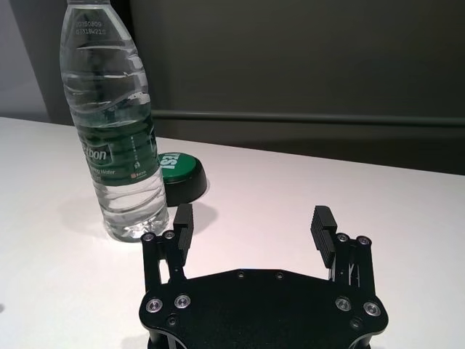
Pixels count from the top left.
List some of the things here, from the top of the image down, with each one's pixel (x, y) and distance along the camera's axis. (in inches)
1. clear plastic water bottle: [104, 78]; 7.9 in
2. green push button: [184, 175]; 13.1 in

